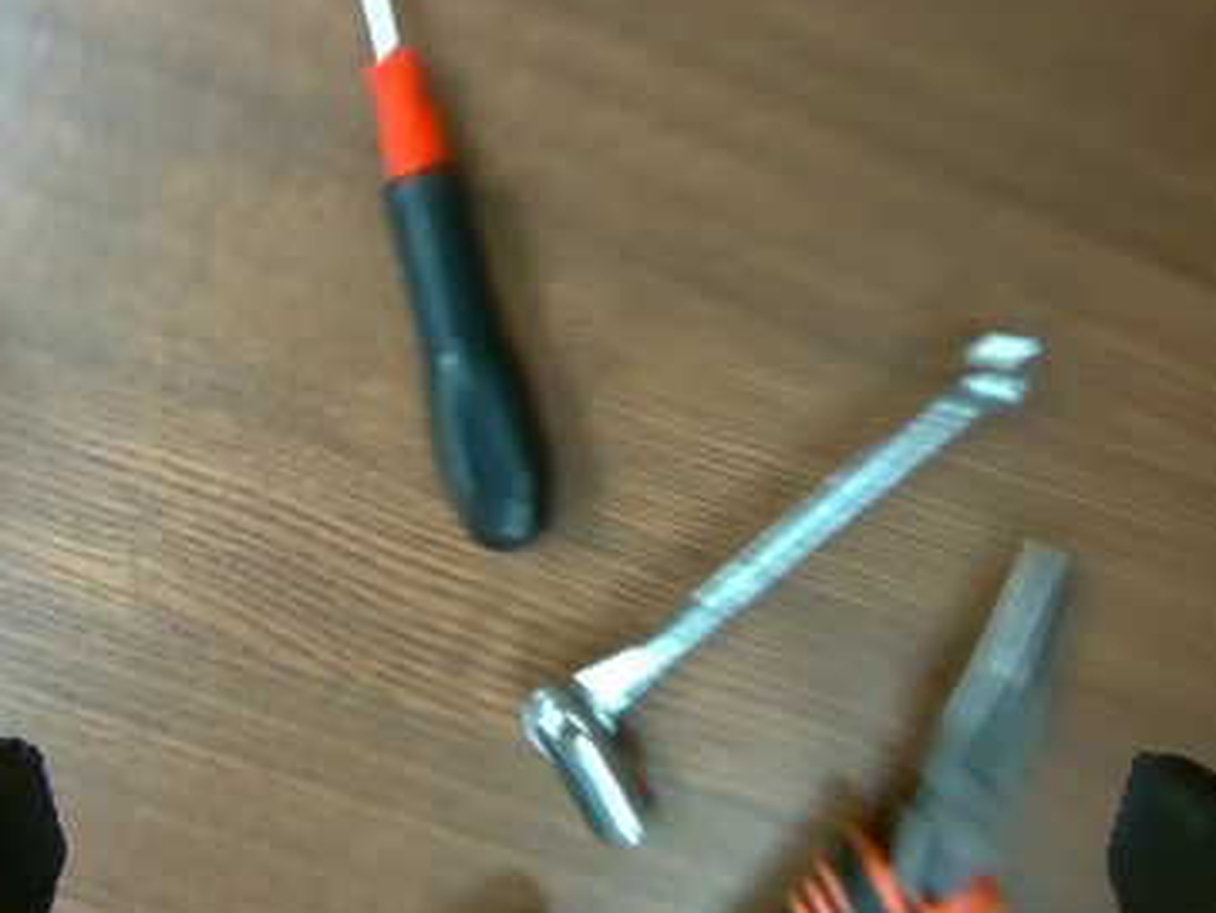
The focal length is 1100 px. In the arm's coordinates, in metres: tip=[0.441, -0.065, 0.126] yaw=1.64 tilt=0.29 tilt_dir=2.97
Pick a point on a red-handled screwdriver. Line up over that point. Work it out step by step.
Red-handled screwdriver: pixel (493, 459)
Where the gripper would land: (540, 480)
Error right in the picture ≈ -0.010 m
Error up in the picture ≈ 0.005 m
Picture right, in the arm's axes = (cos(yaw), sin(yaw)) = (cos(1.64), sin(1.64)) = (-0.069, 0.998)
Picture up, in the arm's axes = (-sin(yaw), cos(yaw)) = (-0.998, -0.069)
Move = error right * picture right + error up * picture up = -0.010 * (-0.069, 0.998) + 0.005 * (-0.998, -0.069) = (-0.004, -0.010) m
New position = tip + move = (0.441, -0.065) + (-0.004, -0.010) = (0.437, -0.075) m
Length of the move = sqrt((-0.004)^2 + (-0.010)^2) = 0.011 m
Lined up before the move (within 0.02 m)? 0.011 < 0.02, so yes
